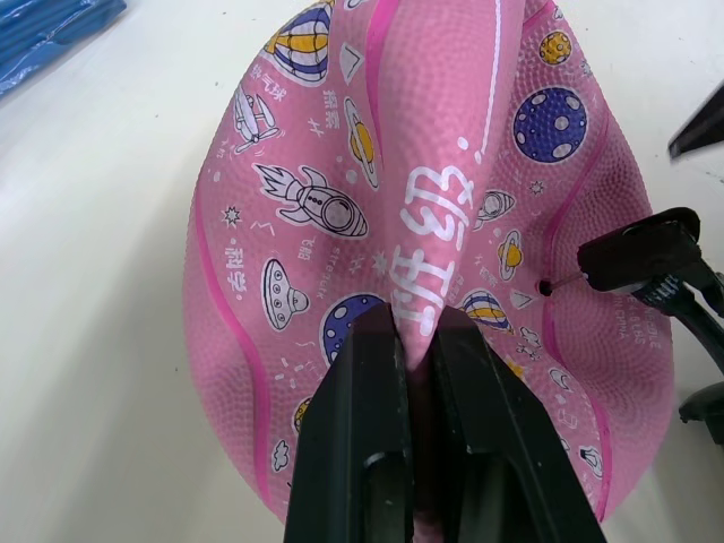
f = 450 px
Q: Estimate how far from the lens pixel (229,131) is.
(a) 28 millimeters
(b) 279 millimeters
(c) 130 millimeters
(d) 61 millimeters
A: c
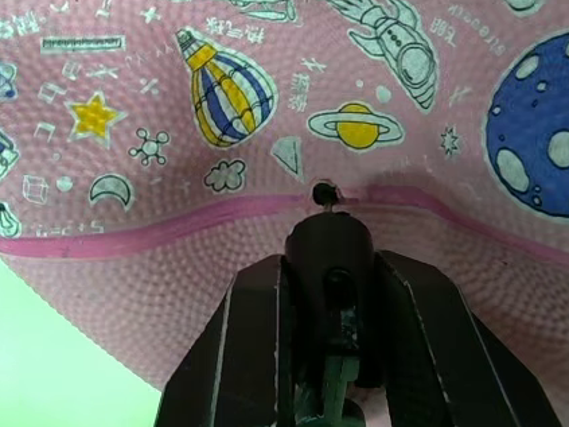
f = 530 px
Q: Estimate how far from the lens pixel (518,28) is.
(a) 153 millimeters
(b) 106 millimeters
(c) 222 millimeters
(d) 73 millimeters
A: d
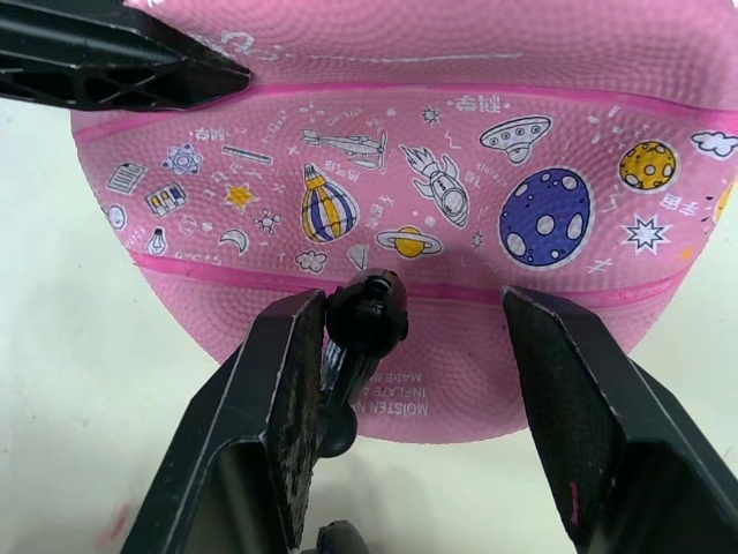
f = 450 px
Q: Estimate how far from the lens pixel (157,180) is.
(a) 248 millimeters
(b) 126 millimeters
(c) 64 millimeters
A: b
